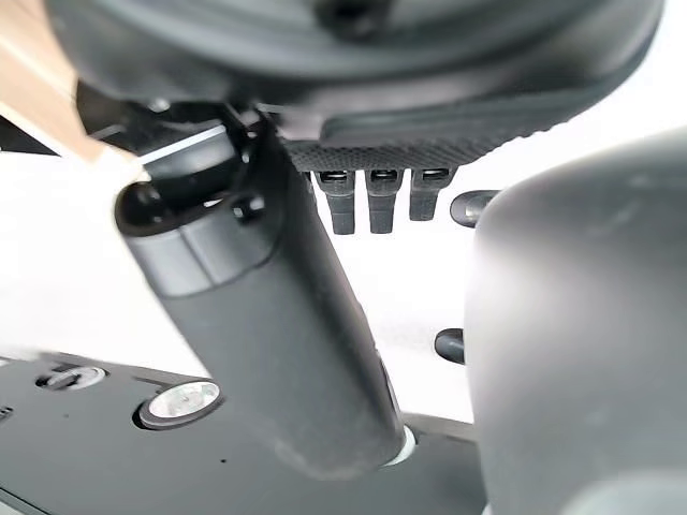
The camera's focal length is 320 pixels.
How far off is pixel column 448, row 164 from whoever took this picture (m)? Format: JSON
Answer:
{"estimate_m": 0.09}
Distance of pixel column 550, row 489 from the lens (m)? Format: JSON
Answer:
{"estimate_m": 0.09}
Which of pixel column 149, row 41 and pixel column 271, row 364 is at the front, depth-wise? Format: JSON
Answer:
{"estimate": "pixel column 149, row 41"}
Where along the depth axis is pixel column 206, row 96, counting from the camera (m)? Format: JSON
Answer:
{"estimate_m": 0.05}
